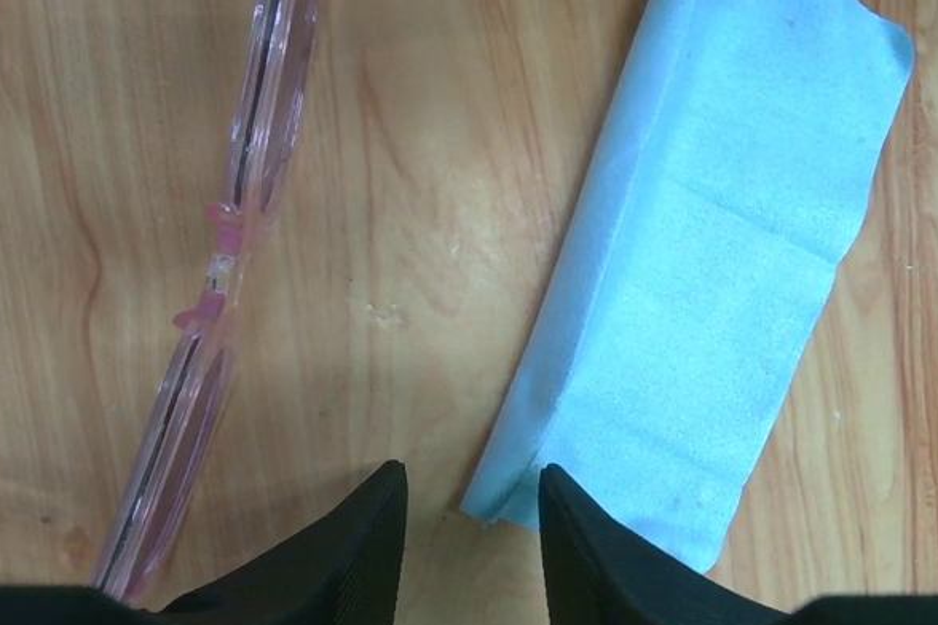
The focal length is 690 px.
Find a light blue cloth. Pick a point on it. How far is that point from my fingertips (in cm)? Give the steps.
Where the fingertips would meet: pixel (468, 474), depth ≈ 14.9 cm
Light blue cloth: pixel (761, 82), depth ≈ 15.4 cm
Ahead = object depth - fingertip depth = 15.4 - 14.9 = 0.5 cm
Right of the fingertips ≈ 6.6 cm
Down from the fingertips ≈ -8.7 cm
Total distance = sqrt(ahead^2 + right^2 + down^2) = sqrt(0.5^2 + 6.6^2 + (-8.7)^2) = 10.9 cm
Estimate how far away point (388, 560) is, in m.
0.116
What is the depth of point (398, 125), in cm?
14.8
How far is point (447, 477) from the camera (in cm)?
15.5
